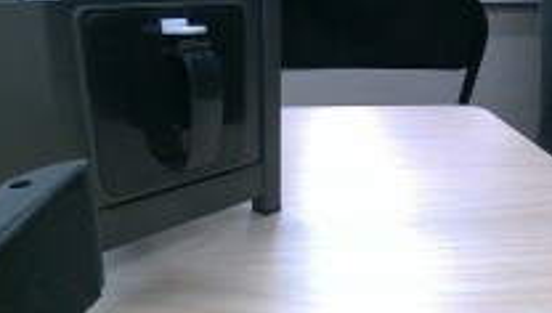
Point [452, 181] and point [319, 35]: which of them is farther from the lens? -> Point [319, 35].
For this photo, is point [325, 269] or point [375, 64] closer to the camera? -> Point [325, 269].
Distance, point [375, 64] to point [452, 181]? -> 26.6 in.
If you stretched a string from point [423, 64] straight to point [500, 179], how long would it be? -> 27.0 in.
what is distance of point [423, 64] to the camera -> 41.0 in.
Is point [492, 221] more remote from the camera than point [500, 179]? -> Nope.
